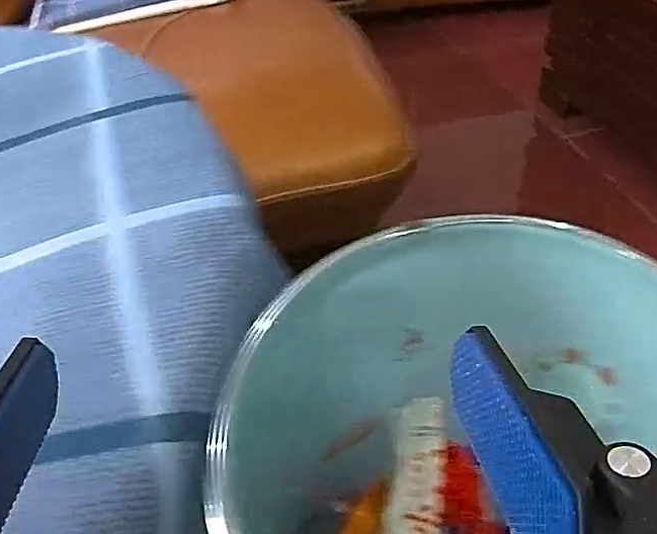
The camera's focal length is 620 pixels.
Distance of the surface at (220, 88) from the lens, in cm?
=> I'd say 84 centimetres.
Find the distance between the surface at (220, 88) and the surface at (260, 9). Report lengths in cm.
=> It comes to 25 centimetres.
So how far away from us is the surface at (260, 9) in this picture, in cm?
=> Close to 100 centimetres.
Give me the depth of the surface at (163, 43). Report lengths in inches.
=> 36 inches or so.
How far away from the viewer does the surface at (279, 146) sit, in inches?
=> Roughly 32 inches.
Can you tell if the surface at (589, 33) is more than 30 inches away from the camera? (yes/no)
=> Yes
